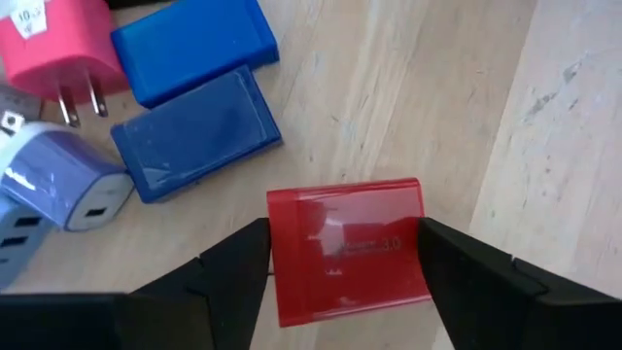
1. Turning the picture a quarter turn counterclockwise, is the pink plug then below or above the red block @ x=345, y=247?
below
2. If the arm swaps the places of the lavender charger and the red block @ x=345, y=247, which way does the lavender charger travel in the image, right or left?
right
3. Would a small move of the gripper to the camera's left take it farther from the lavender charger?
no
